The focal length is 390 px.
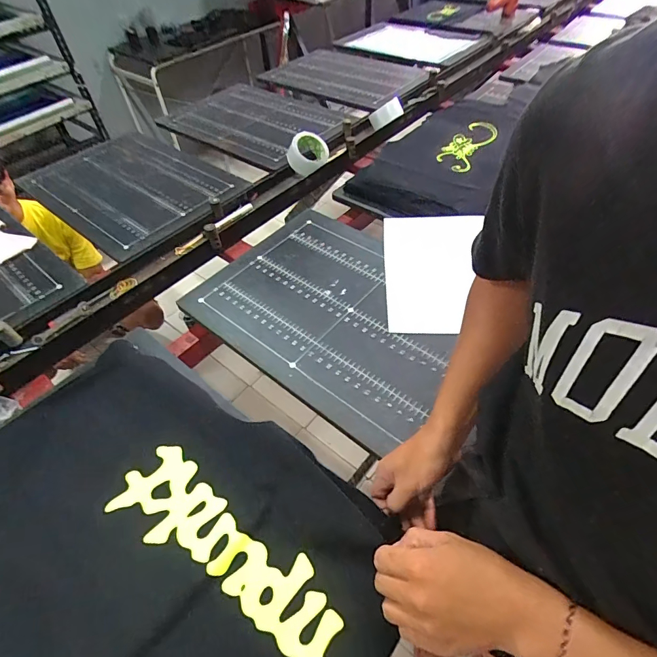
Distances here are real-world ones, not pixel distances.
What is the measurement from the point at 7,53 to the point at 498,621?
2533mm

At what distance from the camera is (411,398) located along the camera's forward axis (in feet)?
2.029

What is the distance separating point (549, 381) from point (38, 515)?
0.630 metres

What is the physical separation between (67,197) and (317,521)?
3.821 ft

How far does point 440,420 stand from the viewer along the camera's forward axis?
443 mm

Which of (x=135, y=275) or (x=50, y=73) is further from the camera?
(x=50, y=73)

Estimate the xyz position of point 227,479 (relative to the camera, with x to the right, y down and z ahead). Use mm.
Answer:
(-132, 196, 510)

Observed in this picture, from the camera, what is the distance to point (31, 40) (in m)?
1.671

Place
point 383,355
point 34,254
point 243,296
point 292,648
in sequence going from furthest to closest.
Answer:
point 34,254 → point 243,296 → point 383,355 → point 292,648

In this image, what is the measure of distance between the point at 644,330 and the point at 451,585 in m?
0.242

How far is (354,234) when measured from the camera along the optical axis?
0.921m

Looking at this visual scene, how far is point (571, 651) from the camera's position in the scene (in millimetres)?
275

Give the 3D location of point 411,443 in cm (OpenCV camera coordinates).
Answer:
(9.8, 13.5, 46.0)

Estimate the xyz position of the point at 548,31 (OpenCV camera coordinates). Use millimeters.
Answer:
(1075, -1452, 1919)

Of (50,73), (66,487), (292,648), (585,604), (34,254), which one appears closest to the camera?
(585,604)

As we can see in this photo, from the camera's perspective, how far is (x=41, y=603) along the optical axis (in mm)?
453

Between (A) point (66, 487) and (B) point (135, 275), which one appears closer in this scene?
(A) point (66, 487)

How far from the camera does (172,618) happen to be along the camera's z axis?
41.2cm

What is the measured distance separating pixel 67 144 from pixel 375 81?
1798 millimetres

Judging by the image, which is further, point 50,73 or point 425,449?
point 50,73

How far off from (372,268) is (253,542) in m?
0.555

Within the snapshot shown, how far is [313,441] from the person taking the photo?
1.530m

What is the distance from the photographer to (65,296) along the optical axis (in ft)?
2.666
